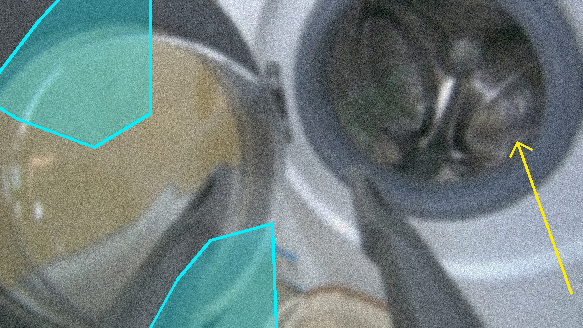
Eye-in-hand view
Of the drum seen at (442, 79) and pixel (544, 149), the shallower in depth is pixel (544, 149).
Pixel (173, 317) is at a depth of 6.4 centimeters.
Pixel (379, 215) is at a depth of 8.5 centimeters.
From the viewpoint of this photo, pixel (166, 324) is 6.2 centimeters away.
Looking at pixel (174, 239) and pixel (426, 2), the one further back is pixel (426, 2).
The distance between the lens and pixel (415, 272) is 7.0 centimeters.
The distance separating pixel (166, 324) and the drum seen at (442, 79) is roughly 75.9 centimeters.
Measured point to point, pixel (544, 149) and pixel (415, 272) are 32.8 centimeters apart.
